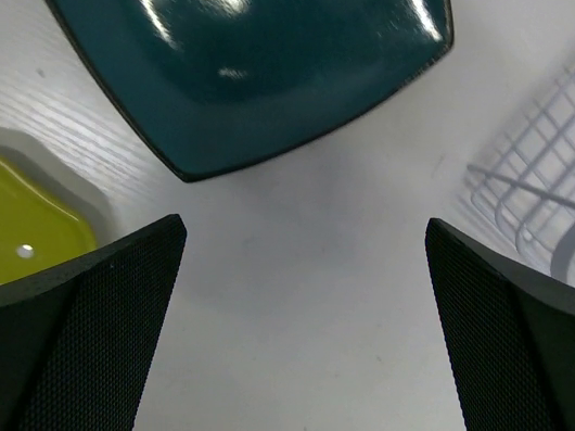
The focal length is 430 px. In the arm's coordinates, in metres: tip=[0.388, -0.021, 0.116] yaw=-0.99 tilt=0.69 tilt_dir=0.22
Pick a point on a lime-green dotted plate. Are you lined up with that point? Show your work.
Lime-green dotted plate: pixel (28, 232)
Going straight down, the gripper lands at: (265, 167)
Offset right in the image ~ -0.123 m
Offset up in the image ~ -0.032 m
Image right, in the arm's axes = (cos(yaw), sin(yaw)) = (cos(-0.99), sin(-0.99)) = (0.549, -0.836)
Image up, in the arm's axes = (-sin(yaw), cos(yaw)) = (0.836, 0.549)
Move = offset right * image right + offset up * image up = -0.123 * (0.549, -0.836) + (-0.032) * (0.836, 0.549) = (-0.094, 0.085) m
Goal = tip + move = (0.388, -0.021) + (-0.094, 0.085) = (0.294, 0.064) m
Length of the move = sqrt((-0.094)**2 + 0.085**2) = 0.127 m
Lined up (within 0.02 m)? 0.127 >= 0.02, so no
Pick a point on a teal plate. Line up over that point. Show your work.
Teal plate: pixel (240, 32)
Going straight down, the gripper lands at: (265, 167)
Offset right in the image ~ -0.012 m
Offset up in the image ~ 0.070 m
Image right, in the arm's axes = (cos(yaw), sin(yaw)) = (cos(-0.99), sin(-0.99)) = (0.549, -0.836)
Image up, in the arm's axes = (-sin(yaw), cos(yaw)) = (0.836, 0.549)
Move = offset right * image right + offset up * image up = -0.012 * (0.549, -0.836) + 0.070 * (0.836, 0.549) = (0.052, 0.048) m
Goal = tip + move = (0.388, -0.021) + (0.052, 0.048) = (0.440, 0.027) m
Length of the move = sqrt(0.052**2 + 0.048**2) = 0.071 m
Lined up to begin with (within 0.02 m)? 0.071 >= 0.02, so no
